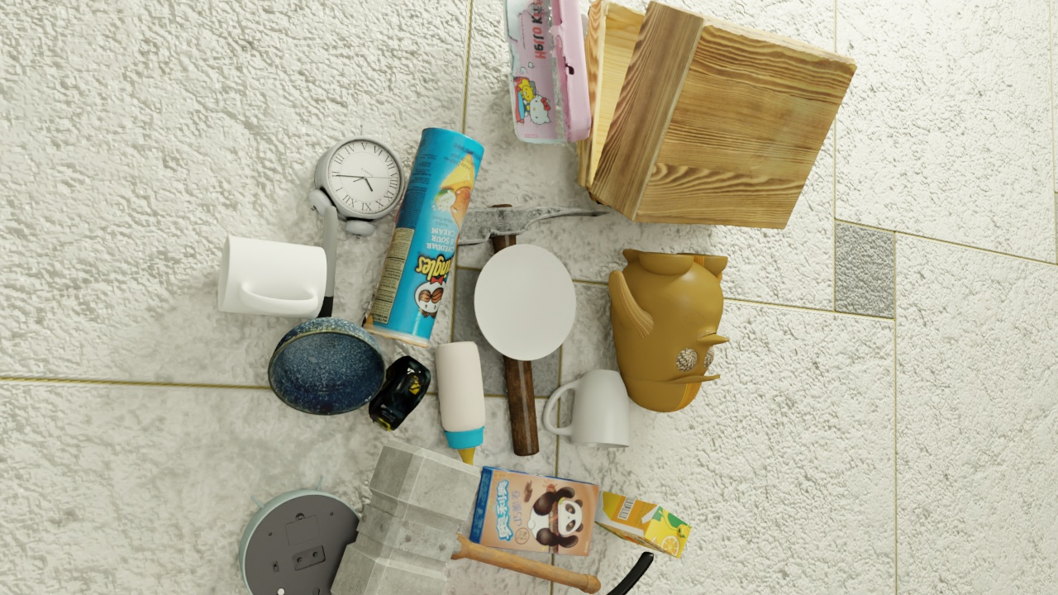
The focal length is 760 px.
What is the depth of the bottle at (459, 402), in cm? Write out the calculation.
Opposite edges: (455, 341), (467, 464)
True span across the view ≈ 13.9 cm
Span in pixels = √((467 - 455)² + (464 - 341)²) = 124 px
Depth = focal length · true span / span in pixels = 760 · 13.9 / 124 = 85.2 cm
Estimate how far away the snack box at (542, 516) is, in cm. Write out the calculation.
Opposite edges: (475, 504), (594, 523)
True span across the view ≈ 14.3 cm
Span in pixels = √((594 - 475)² + (523 - 504)²) = 121 px
Depth = focal length · true span / span in pixels = 760 · 14.3 / 121 = 89.8 cm
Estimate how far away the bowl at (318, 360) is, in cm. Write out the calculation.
Opposite edges: (267, 368), (385, 368)
True span across the view ≈ 12.0 cm
Span in pixels = 385 - 267 = 118 px
Depth = focal length · true span / span in pixels = 760 · 12.0 / 118 = 77.3 cm
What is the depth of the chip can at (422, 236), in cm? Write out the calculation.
Opposite edges: (459, 133), (394, 339)
True span across the view ≈ 23.3 cm
Span in pixels = √((459 - 394)² + (339 - 133)²) = 216 px
Depth = focal length · true span / span in pixels = 760 · 23.3 / 216 = 82.0 cm
